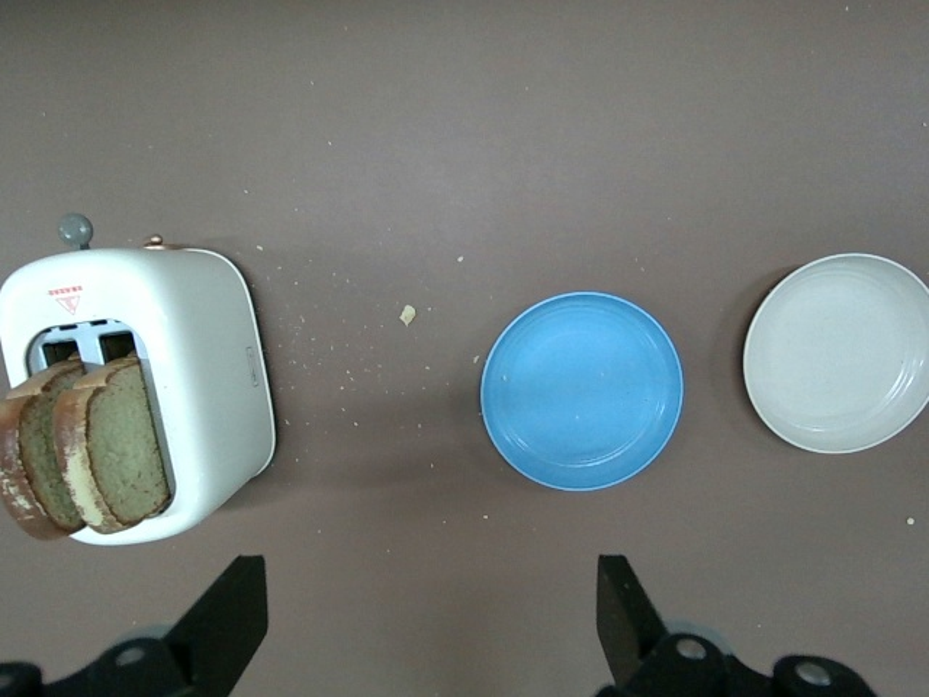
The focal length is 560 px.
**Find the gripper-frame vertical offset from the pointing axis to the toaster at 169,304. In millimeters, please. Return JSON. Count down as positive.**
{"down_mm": -77}

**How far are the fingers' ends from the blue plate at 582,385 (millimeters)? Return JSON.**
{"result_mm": 421}

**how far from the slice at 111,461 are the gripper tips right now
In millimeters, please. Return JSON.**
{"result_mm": 297}

